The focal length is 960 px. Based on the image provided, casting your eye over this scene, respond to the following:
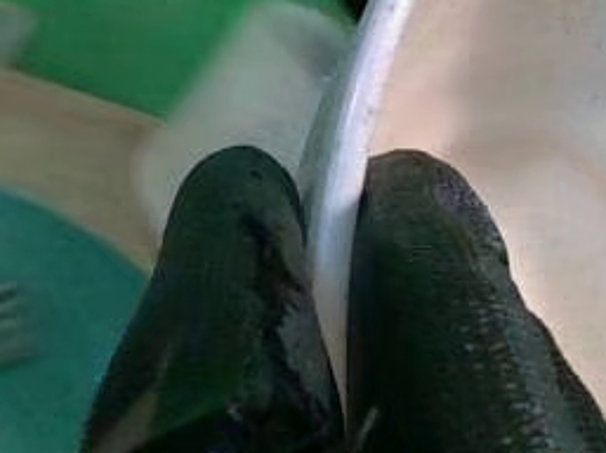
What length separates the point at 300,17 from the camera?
0.334 meters

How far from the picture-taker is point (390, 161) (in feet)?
0.281

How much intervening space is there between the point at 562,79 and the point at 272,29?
0.651 ft

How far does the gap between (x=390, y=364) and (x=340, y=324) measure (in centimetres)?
1.2

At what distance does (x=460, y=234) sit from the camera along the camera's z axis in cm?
7.6

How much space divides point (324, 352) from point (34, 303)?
0.234 m

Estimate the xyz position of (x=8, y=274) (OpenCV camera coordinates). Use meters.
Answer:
(-0.090, 0.014, 0.288)

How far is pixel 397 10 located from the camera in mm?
86

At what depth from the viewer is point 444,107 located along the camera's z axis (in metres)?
0.142

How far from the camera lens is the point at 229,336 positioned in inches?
2.60

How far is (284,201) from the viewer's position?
8.0cm

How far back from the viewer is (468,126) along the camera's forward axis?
5.79 inches

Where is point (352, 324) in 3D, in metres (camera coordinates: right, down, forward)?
(0.004, 0.007, 0.076)

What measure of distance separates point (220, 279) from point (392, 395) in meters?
0.015

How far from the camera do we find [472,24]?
13.6cm

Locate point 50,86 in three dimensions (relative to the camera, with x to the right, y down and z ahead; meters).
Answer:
(-0.108, -0.060, 0.400)
